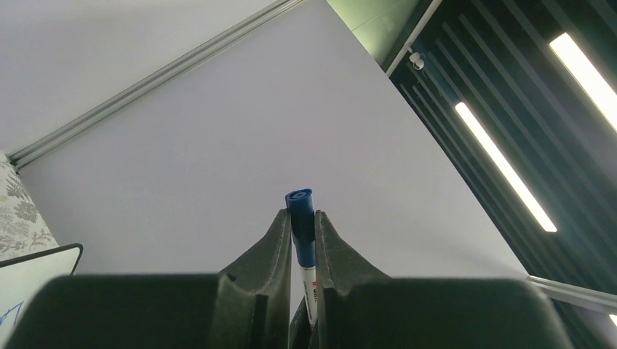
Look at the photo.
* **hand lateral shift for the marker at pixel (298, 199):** 0.003 meters to the left
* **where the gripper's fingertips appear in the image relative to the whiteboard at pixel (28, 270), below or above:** above
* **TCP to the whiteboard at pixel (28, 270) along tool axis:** 0.074 meters
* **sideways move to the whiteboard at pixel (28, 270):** 0.341 meters to the left
